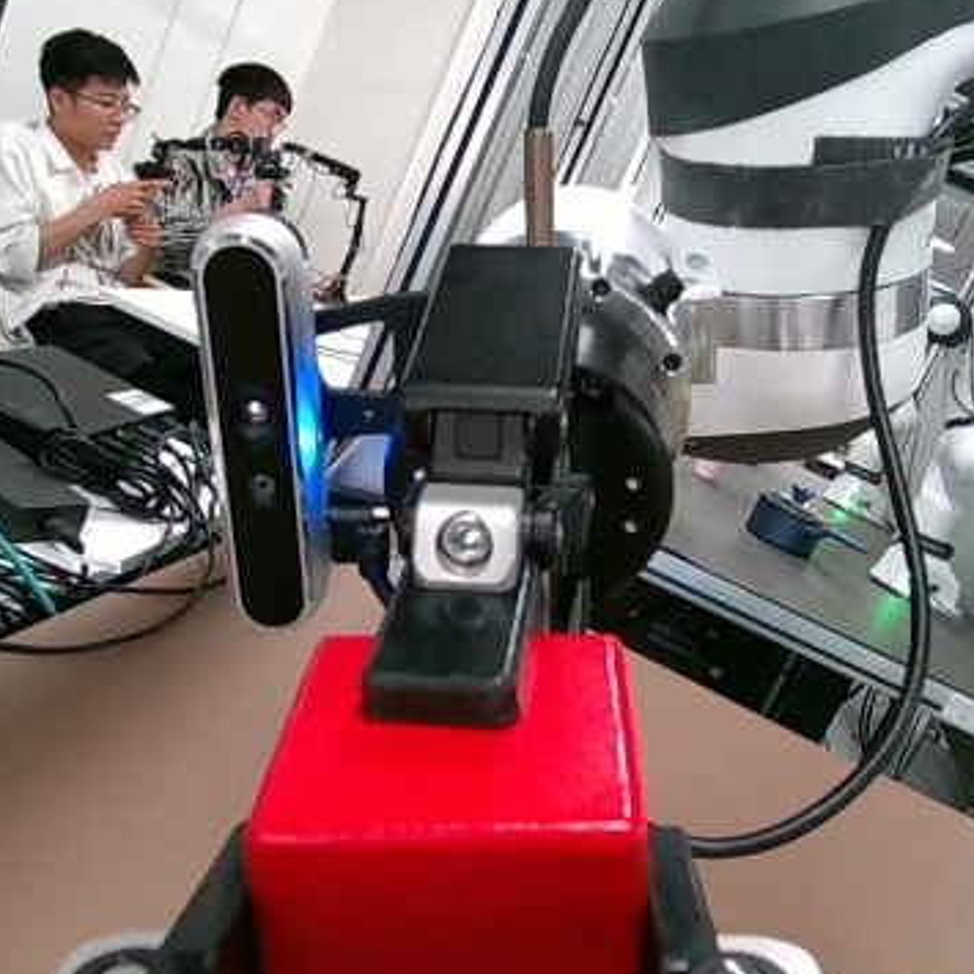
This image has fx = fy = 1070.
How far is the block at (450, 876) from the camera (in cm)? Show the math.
True size ~ 4.7 cm
Edges: (248, 876), (646, 876)
Size in the image = 646 - 248 = 398 px
Distance = focal length * true size / size in the image = 1070 * 4.7 / 398 = 12.6 cm
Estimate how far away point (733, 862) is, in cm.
89.8
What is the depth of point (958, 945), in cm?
93.1
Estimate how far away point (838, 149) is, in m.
0.342
